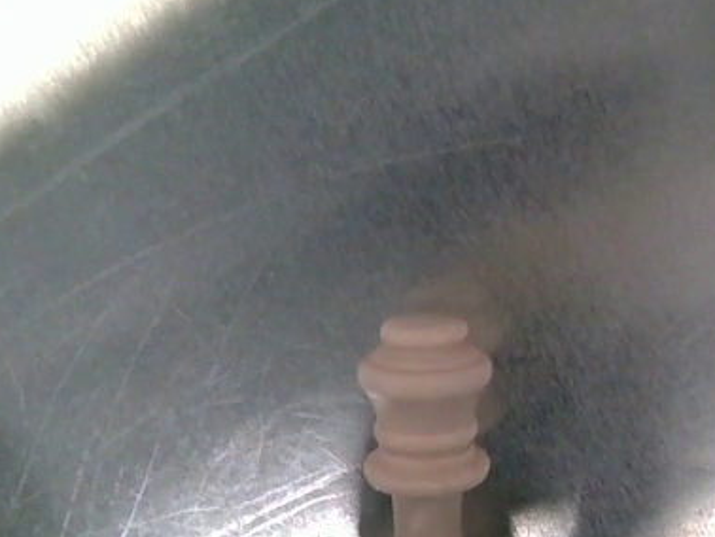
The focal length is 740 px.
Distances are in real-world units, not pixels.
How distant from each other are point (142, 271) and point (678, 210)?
0.230 ft

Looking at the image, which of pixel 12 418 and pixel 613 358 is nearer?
pixel 613 358

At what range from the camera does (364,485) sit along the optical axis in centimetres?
10.2

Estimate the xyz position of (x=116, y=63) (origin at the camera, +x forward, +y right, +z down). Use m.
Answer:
(0.100, -0.030, -0.026)

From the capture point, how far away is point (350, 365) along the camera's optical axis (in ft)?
0.327

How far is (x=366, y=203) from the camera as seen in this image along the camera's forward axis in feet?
0.314

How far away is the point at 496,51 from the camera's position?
8.9 cm

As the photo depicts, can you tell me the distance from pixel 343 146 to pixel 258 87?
13 mm

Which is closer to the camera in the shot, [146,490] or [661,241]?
[661,241]

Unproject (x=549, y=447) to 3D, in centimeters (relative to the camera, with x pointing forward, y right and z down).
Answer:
(9.5, 2.5, 2.4)

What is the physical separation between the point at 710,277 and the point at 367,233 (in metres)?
0.043

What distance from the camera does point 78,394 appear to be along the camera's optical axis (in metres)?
0.109

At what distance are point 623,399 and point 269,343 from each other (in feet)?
0.156

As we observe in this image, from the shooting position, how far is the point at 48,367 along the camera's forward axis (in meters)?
0.109

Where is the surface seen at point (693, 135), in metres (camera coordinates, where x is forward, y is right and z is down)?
(0.085, 0.040, -0.016)

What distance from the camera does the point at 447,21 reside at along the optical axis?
0.295 feet

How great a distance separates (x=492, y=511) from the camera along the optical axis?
98mm

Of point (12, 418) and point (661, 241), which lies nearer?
point (661, 241)

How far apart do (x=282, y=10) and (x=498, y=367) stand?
52mm

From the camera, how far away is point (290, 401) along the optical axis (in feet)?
0.336

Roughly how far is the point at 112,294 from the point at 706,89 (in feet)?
0.265
